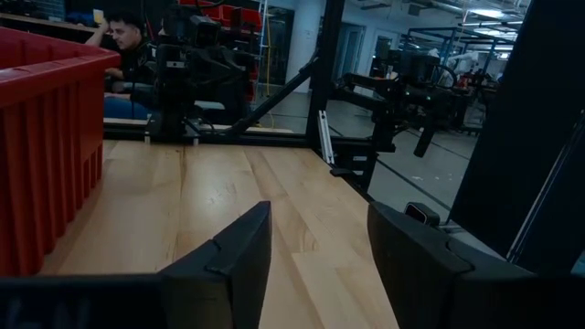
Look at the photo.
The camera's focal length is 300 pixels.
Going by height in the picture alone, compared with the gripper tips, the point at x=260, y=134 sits higher.
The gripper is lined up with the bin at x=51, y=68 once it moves 0.216 m to the left and 0.050 m up.
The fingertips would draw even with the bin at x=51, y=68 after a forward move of 0.164 m.
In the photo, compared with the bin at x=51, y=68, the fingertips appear lower.
